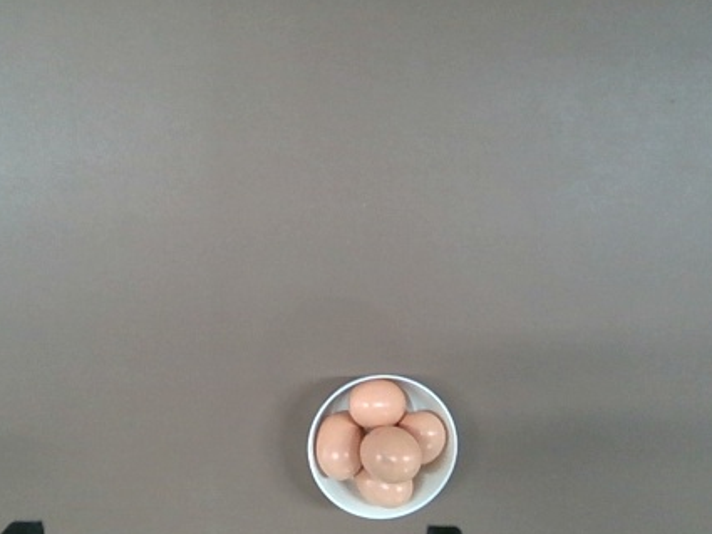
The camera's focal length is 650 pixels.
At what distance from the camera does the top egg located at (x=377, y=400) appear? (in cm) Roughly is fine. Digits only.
50
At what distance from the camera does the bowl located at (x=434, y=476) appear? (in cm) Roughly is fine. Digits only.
52
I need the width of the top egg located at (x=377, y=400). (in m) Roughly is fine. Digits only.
0.05
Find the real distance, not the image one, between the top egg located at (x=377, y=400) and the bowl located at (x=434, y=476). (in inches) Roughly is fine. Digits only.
3
